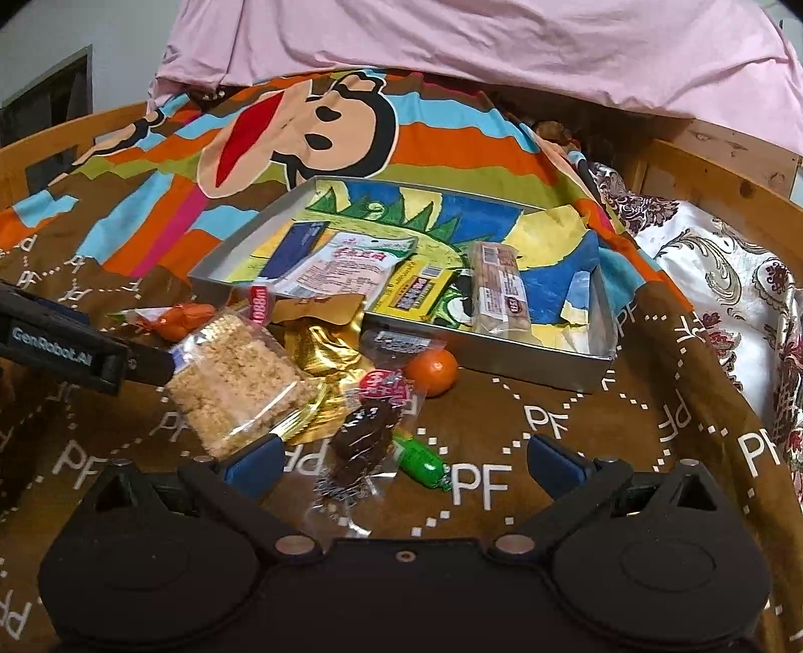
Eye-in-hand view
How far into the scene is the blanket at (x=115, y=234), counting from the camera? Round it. 0.33 metres
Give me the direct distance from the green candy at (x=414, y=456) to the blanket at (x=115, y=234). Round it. 0.42 metres
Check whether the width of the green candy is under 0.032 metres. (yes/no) yes
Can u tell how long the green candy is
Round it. 0.04 metres
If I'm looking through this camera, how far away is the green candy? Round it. 0.19 metres
